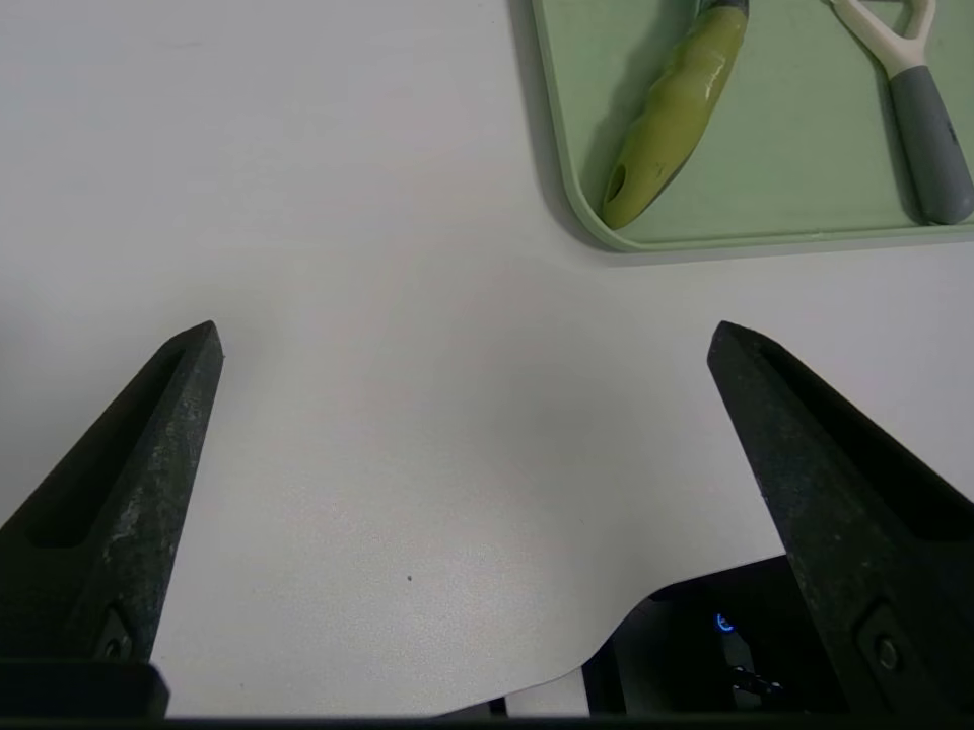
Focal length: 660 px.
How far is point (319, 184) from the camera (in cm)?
25.5
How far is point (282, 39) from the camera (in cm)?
25.8
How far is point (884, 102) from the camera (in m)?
0.353
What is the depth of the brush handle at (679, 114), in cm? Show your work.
True size ≈ 2.9 cm
Opposite edges: (645, 96), (705, 128)
Size in the image = √((705 − 645)² + (128 − 96)²) = 68 px
Distance from the camera = focal length × true size ÷ size in the image = 660 × 2.9 ÷ 68 = 28.1 cm
